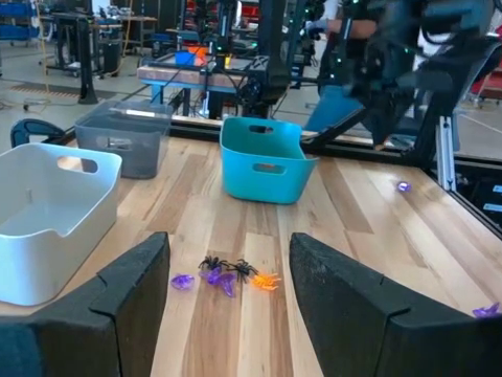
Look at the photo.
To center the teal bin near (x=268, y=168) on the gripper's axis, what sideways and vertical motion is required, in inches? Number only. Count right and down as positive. 3.5, 3.4
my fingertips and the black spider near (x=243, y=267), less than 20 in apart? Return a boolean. True
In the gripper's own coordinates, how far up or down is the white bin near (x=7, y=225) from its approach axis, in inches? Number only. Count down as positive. 4.8
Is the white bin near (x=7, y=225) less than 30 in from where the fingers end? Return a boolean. True
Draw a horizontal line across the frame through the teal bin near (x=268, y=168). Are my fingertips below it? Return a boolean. True
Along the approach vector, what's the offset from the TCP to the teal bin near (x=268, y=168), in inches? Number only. 15.7
